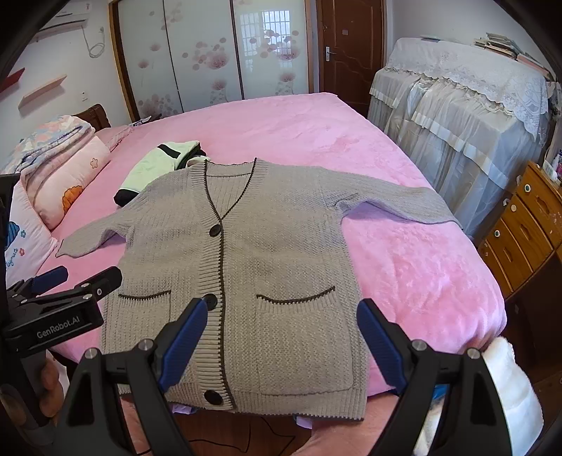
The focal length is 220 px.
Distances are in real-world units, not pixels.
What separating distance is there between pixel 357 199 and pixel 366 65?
9.424 ft

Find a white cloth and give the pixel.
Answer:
(509, 392)

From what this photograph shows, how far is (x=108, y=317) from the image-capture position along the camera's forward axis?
0.998 ft

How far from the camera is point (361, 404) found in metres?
0.231

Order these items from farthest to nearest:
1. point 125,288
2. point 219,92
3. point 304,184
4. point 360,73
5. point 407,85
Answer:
point 360,73
point 219,92
point 407,85
point 304,184
point 125,288

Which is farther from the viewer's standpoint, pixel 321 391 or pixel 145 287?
pixel 145 287

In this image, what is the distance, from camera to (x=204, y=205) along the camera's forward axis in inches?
19.59

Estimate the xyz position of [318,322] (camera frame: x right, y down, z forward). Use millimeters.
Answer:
(55, 121, 304)

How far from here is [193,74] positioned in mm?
1587

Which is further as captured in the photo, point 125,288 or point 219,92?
point 219,92

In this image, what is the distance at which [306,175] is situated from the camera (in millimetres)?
534

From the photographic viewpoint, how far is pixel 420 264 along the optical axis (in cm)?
34.1

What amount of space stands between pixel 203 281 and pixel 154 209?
0.297 meters

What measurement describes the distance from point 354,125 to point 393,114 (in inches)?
30.54

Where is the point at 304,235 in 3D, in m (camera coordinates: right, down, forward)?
(0.043, -0.013, 0.417)

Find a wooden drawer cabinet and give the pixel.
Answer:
(527, 228)

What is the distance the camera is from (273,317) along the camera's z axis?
1.021 ft

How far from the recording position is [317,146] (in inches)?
26.77

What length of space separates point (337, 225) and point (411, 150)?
1102mm
